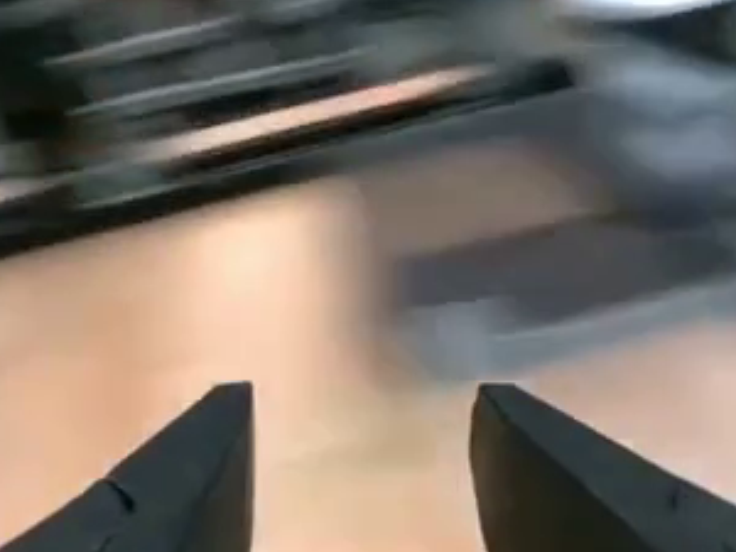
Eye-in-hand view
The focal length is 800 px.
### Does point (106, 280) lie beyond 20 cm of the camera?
Yes

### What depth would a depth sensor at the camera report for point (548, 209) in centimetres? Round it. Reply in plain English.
Along the camera's viewing axis, point (548, 209) is 53 cm out.

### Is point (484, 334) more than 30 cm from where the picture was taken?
Yes

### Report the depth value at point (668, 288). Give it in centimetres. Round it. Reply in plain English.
Along the camera's viewing axis, point (668, 288) is 43 cm out.

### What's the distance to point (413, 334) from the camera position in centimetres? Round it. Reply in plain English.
Looking through the camera, point (413, 334) is about 43 cm away.

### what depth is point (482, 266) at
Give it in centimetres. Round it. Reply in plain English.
The z-distance from the camera to point (482, 266) is 48 cm.

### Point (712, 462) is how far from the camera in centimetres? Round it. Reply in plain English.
Measured from the camera, point (712, 462) is 33 cm away.

